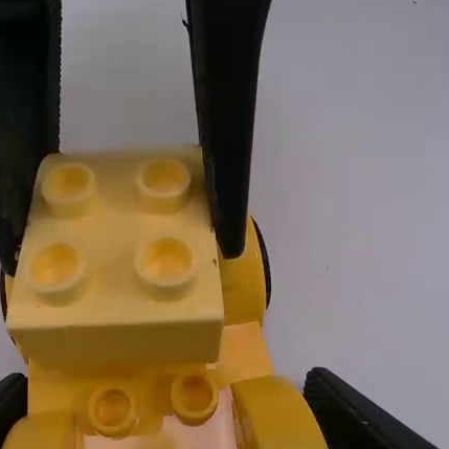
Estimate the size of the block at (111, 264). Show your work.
Actual span ~ 3.8 cm
Endpoints: (105, 154), (118, 366)
Apparent span = sqrt((118 - 105)**2 + (366 - 154)**2) = 212 px
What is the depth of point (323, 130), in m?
0.154
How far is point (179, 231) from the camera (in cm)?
6.6
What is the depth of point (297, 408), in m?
0.071
